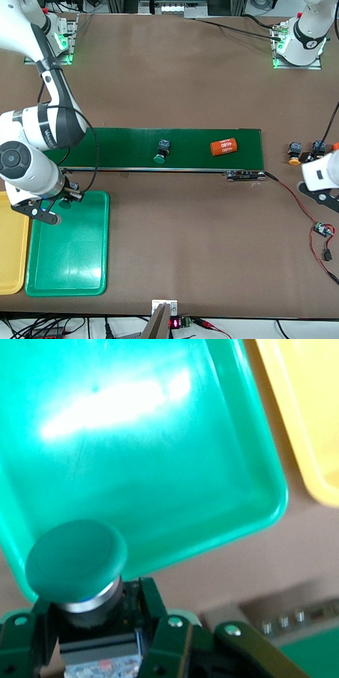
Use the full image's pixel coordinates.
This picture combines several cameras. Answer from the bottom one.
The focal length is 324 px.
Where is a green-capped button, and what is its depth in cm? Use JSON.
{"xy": [77, 561], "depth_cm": 12.6}
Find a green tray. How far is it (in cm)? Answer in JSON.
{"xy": [107, 403], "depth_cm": 28.7}
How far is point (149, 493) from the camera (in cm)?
30.0
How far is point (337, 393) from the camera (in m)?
0.293
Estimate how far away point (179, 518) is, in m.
0.305
